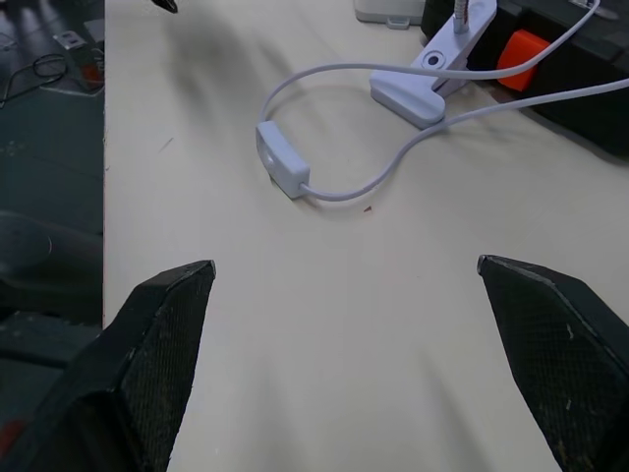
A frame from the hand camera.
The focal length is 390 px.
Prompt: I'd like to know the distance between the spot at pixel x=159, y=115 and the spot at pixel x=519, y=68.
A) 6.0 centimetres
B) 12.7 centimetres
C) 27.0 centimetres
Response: C

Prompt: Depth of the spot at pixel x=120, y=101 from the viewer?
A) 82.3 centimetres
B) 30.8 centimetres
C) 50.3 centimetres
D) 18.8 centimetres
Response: B

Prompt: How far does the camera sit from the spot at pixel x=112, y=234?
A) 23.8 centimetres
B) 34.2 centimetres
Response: A

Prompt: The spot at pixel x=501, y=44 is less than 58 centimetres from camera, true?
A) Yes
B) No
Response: A

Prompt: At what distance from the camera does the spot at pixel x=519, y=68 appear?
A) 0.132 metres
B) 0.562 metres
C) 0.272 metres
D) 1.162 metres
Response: C

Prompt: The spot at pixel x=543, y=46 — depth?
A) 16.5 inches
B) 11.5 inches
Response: B

